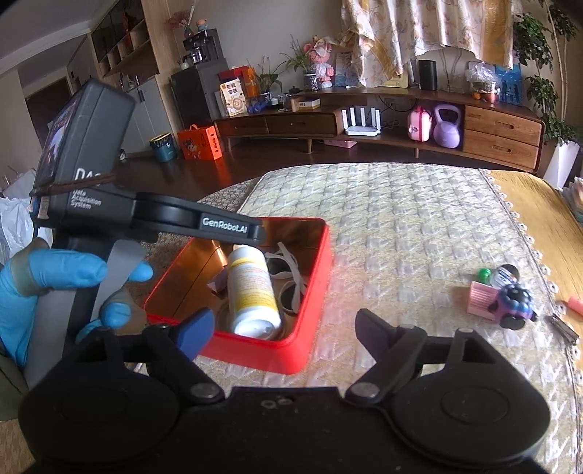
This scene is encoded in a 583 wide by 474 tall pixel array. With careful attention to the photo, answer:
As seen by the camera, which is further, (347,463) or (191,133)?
(191,133)

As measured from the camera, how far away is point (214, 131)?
217.8cm

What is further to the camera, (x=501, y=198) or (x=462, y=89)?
(x=462, y=89)

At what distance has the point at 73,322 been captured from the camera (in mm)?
126

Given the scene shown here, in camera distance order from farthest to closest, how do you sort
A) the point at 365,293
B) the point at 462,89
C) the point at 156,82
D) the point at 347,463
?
the point at 156,82
the point at 462,89
the point at 365,293
the point at 347,463

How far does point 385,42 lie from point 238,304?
1.830 metres

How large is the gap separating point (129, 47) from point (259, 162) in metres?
2.415

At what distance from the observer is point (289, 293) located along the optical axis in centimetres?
32.3

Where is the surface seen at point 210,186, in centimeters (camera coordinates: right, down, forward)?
(-55.0, -45.1, 188.4)

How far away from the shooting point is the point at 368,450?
0.127 ft

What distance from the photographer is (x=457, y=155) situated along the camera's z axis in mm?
1374

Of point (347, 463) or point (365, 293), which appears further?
point (365, 293)

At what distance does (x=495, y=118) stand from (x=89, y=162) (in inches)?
67.30

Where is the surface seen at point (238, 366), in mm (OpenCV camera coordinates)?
(-52, 126, 269)

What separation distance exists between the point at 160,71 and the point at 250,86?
1111 millimetres

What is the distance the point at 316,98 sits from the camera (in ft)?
5.653

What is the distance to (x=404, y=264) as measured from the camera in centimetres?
33.5

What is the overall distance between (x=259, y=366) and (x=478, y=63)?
73.10 inches

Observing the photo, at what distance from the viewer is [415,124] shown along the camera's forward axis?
4.522ft

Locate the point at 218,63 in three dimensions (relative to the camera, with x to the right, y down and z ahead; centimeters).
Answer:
(-61.9, -170.0, 201.6)

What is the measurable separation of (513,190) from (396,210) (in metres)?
0.295

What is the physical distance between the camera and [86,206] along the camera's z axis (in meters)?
0.106

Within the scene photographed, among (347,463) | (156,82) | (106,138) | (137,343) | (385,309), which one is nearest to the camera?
(347,463)
